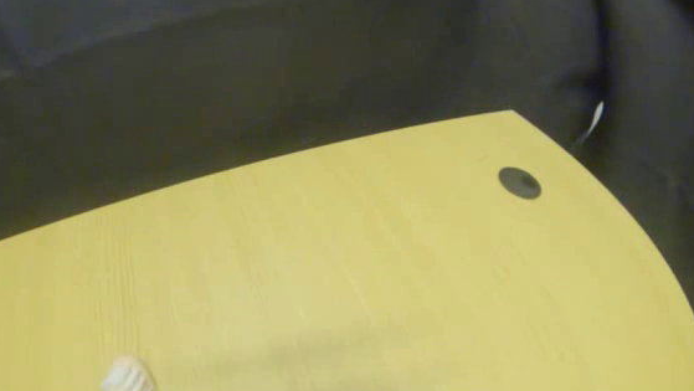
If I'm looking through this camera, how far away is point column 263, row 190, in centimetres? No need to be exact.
41 cm
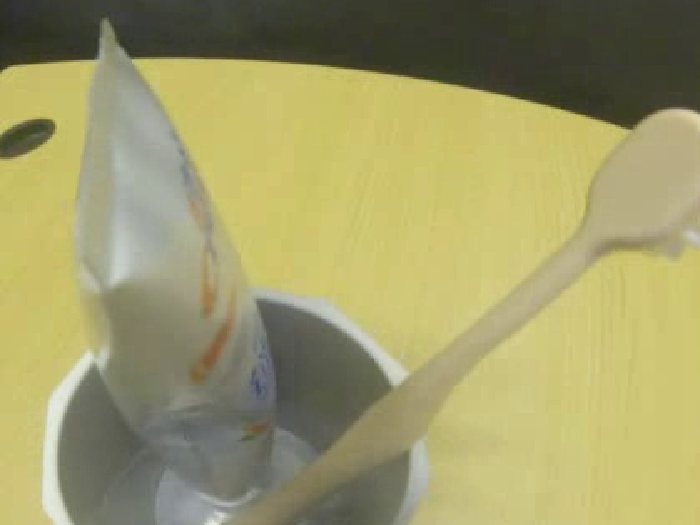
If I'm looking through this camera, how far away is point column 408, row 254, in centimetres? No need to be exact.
28 cm
